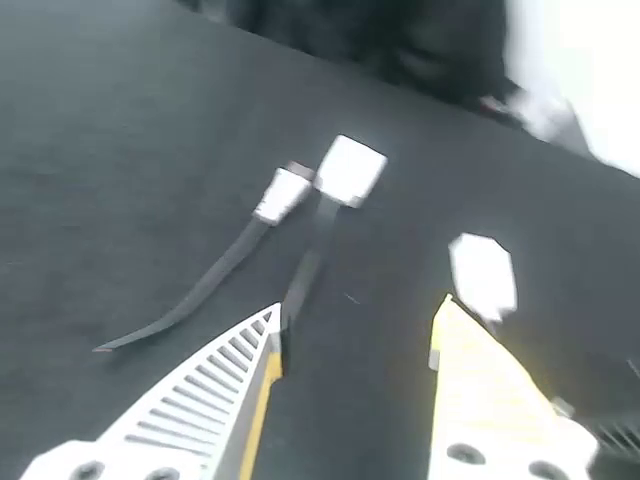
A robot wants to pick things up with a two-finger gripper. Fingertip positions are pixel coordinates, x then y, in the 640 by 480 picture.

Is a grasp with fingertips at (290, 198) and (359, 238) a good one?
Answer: No

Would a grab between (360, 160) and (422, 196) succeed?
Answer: No

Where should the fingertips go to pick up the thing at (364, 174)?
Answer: [[311, 157], [375, 192]]

